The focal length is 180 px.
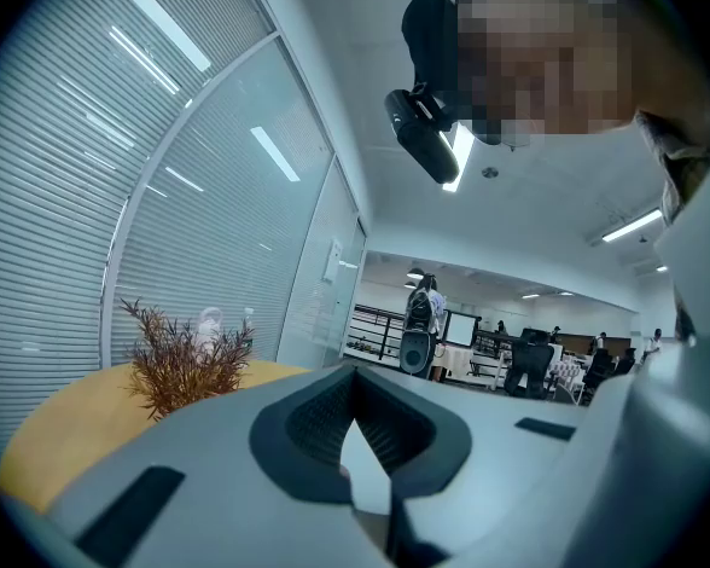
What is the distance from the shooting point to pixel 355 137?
1798 millimetres

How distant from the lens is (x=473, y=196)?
3049mm

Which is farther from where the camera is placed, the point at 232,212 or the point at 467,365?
the point at 467,365

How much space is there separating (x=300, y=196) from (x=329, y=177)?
1.604 ft

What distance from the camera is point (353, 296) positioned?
3.20 meters

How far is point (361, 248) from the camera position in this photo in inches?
124.08

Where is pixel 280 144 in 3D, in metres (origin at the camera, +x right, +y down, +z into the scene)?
(-0.427, -0.804, 0.848)

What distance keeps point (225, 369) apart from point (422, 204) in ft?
13.06

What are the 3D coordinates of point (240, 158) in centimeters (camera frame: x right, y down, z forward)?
(-52.5, -57.4, 65.4)

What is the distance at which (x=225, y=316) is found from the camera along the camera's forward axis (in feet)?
2.61

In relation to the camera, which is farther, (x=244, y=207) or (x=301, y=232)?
(x=301, y=232)

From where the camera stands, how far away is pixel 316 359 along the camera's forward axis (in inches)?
83.30

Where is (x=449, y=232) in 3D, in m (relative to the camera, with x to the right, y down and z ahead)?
(1.853, -1.000, 3.250)

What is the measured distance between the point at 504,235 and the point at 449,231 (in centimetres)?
118.1

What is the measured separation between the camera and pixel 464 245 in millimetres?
3156

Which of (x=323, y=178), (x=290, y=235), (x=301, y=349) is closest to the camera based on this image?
(x=290, y=235)

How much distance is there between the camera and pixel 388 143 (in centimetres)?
240.7

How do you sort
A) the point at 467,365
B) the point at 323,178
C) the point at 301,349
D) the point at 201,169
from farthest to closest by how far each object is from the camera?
the point at 467,365 > the point at 301,349 > the point at 323,178 > the point at 201,169

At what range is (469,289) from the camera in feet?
16.03

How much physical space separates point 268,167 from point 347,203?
129.8 cm

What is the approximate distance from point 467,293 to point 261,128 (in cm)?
583.8

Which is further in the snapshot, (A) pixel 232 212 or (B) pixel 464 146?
(B) pixel 464 146

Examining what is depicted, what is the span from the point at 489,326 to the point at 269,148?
20.808 feet
